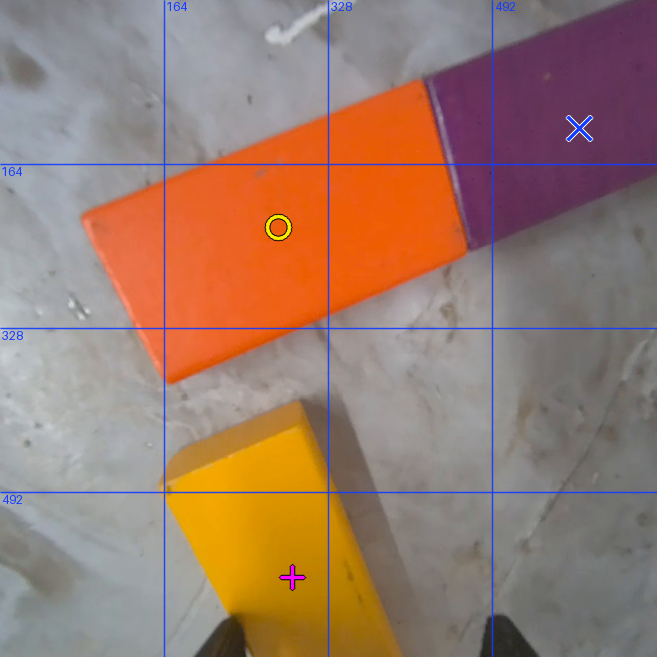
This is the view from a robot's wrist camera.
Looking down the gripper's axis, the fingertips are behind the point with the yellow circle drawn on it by 0.7 inches.
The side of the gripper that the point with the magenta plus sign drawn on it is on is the left.
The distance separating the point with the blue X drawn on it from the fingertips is 4.1 inches.
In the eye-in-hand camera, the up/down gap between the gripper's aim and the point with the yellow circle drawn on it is 3.0 inches up.
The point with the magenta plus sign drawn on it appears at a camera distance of 3.7 inches.
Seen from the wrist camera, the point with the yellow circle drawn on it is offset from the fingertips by 0.6 inches left.
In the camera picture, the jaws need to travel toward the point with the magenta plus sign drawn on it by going up.
